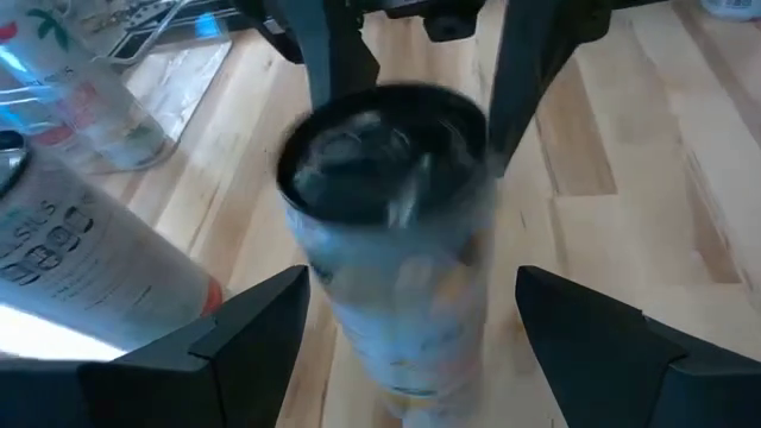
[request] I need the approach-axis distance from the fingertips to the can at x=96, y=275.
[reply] 4.1cm
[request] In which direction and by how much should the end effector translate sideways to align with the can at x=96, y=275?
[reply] left: 12.7cm
